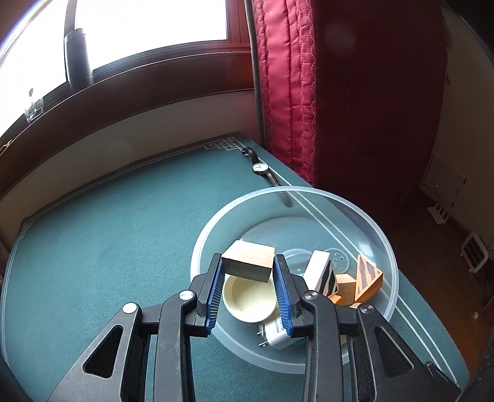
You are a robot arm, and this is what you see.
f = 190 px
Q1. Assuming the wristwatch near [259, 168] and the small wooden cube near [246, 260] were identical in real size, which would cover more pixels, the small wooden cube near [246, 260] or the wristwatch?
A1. the small wooden cube

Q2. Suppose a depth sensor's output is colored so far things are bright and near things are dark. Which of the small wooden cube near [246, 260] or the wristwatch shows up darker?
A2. the small wooden cube

